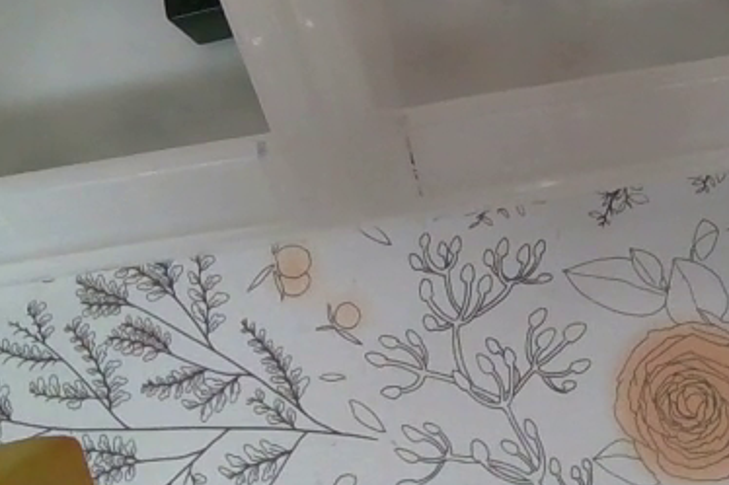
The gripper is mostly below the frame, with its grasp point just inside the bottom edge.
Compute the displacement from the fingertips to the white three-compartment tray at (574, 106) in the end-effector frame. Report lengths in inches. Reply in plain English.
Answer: Go 0.9 inches right, 0.8 inches up and 3.1 inches forward.
